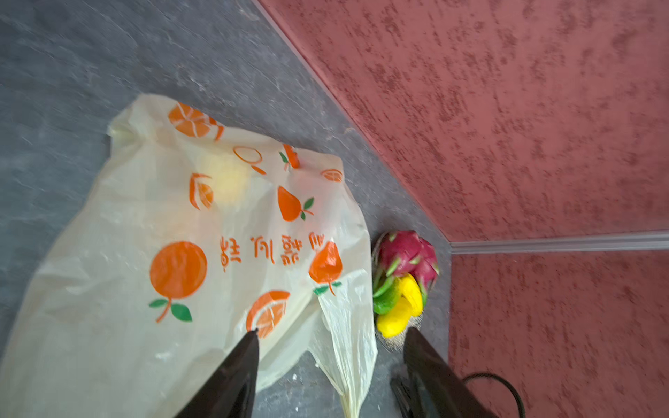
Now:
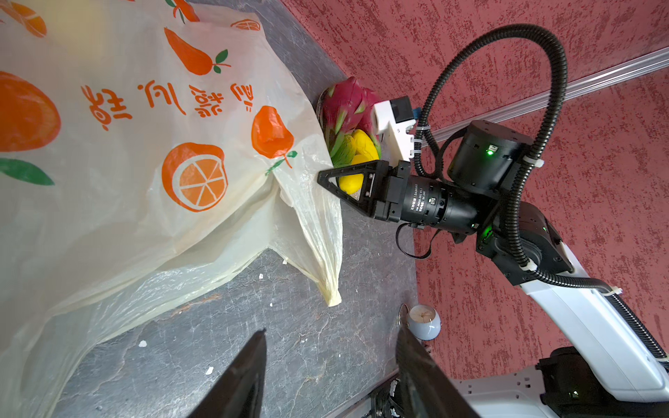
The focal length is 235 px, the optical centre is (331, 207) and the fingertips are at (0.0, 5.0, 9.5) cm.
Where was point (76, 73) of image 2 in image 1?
[219, 228]
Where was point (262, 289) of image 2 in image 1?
[292, 391]
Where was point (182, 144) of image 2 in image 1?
[266, 292]
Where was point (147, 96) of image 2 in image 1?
[254, 248]
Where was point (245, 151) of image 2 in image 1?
[303, 281]
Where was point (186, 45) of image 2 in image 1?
[287, 194]
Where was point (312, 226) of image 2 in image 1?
[344, 351]
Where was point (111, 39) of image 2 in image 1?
[249, 203]
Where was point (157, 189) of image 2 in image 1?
[241, 327]
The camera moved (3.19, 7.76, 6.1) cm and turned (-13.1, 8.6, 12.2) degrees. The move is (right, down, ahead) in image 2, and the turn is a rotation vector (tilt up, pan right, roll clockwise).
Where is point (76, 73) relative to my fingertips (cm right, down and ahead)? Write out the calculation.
Same point in image 1: (219, 228)
Lens distortion: small
Corrected for the turn = (219, 228) rotated by (13.1, -8.6, -12.2) degrees = (175, 203)
Parallax in y = 203 − 73 = 130 px
Pixels from centre = 203 − 207 = -4 px
Depth = (focal length × move down − pixels from centre × move ahead) / parallax = (235 × 7.76 − (-4) × 6.1) / 130 = (1823.6 − (-24.4)) / 130 = 1848 / 130 = 14.2 cm
Right of the camera ≈ -15.5 cm
Down from the camera ≈ -7.6 cm
Offset = (right, down, depth) − fingertips = (-15.5, -7.6, 14.2) − (0.0, 5.0, 9.5) = (-15.5, -12.6, 4.7) cm
If I closed now, would that point be between the fingertips? no
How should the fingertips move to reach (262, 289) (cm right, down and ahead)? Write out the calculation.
Same point in image 1: (292, 391)
Lens distortion: small, but non-square pixels can throw off triangulation
Estimated depth ≈ 33.8 cm
Right of the camera ≈ -10.0 cm
Down from the camera ≈ 11.2 cm
Offset = (right, down, depth) − fingertips = (-10.0, 11.2, 33.8) − (0.0, 5.0, 9.5) = (-10.0, 6.2, 24.3) cm
If I closed now, would that point be between the fingertips? no
